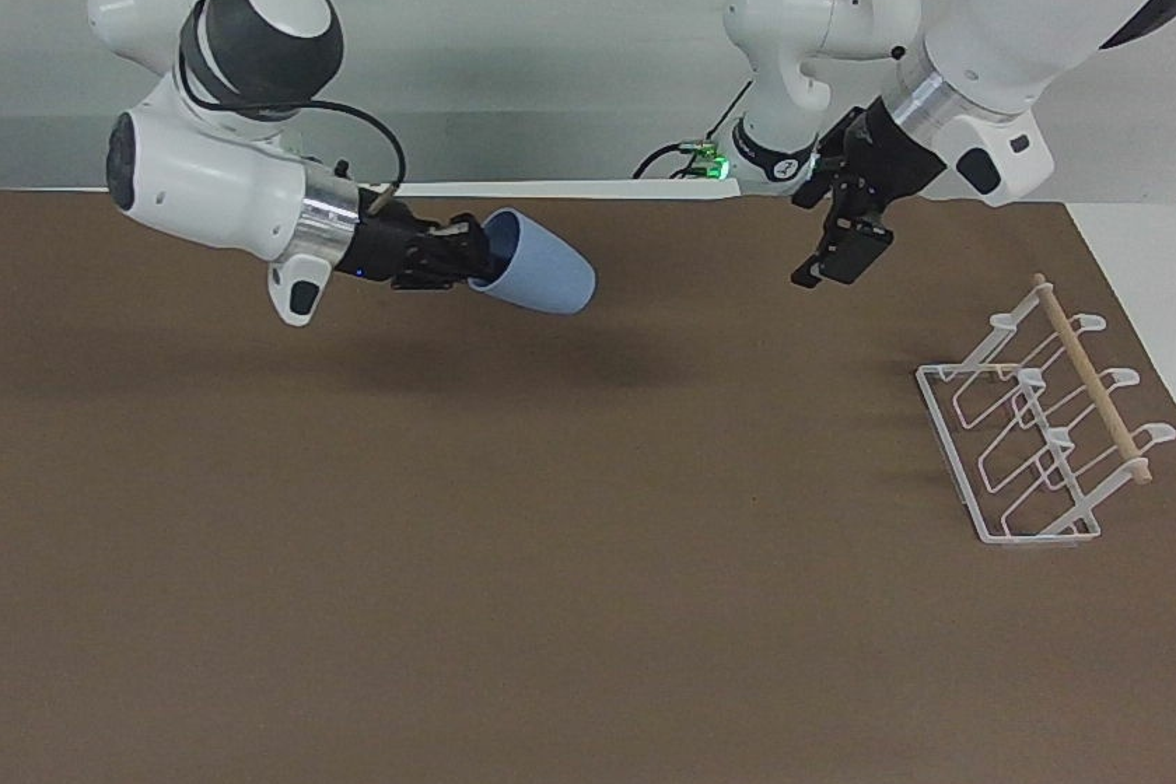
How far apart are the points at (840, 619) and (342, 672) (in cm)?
51.0
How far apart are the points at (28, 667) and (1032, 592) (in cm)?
102.9
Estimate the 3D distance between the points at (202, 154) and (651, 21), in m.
1.343
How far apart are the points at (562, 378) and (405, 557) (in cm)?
29.5
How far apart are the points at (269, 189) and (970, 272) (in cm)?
96.5
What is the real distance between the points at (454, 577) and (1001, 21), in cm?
67.9
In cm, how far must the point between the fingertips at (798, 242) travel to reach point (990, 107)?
22.0
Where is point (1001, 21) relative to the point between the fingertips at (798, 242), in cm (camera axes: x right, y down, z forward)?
3.8, -10.3, -24.5
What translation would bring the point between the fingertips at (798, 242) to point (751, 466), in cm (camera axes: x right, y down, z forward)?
2.2, 22.8, 21.5
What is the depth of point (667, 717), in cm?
83.1
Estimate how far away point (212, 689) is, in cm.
84.0
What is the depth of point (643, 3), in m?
1.689
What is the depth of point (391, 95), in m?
1.845
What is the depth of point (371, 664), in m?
0.858
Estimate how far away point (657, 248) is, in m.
1.188
